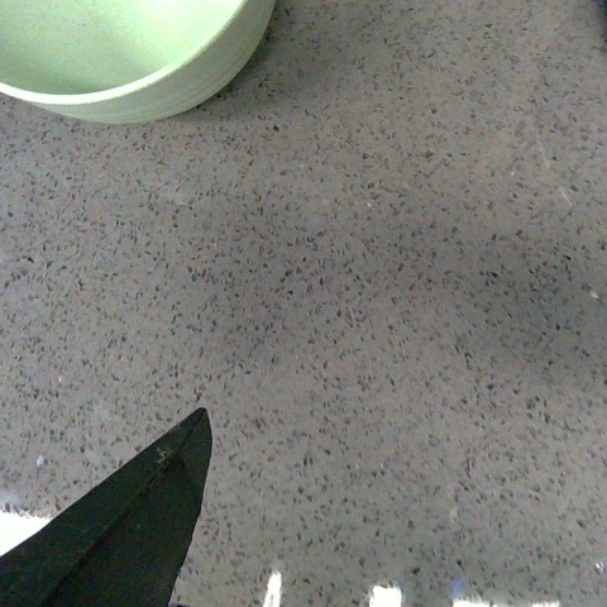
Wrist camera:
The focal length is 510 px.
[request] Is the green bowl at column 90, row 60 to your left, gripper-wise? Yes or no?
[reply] yes
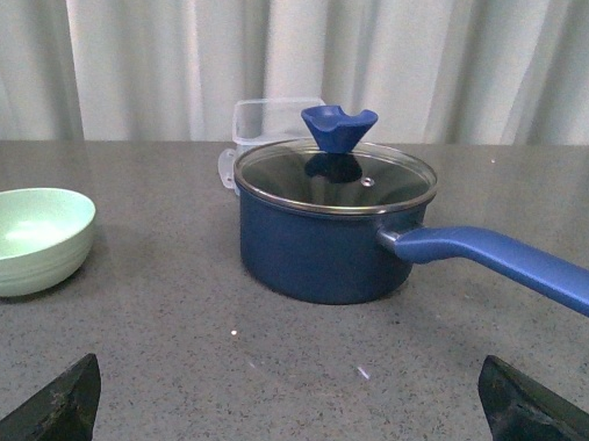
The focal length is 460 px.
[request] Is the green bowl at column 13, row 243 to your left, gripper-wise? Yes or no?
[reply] yes
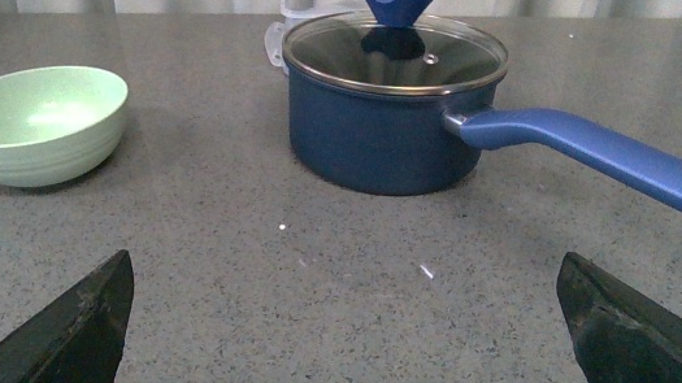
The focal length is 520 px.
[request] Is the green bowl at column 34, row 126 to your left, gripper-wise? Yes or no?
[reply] yes
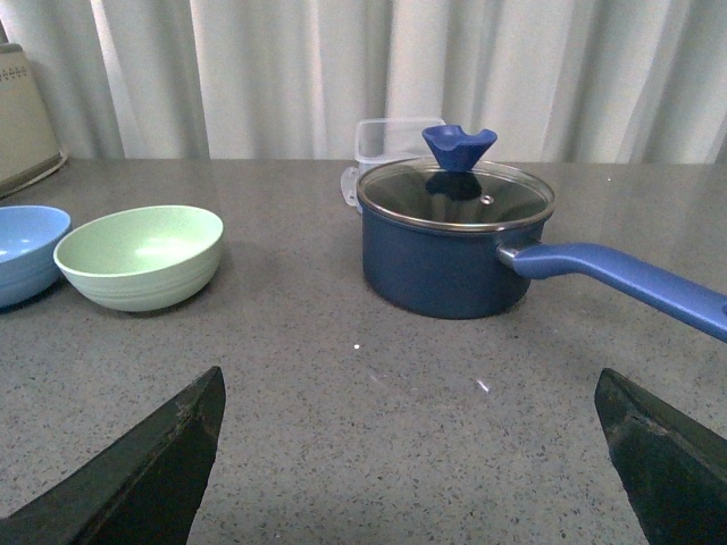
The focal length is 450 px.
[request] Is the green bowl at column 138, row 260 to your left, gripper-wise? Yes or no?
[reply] yes
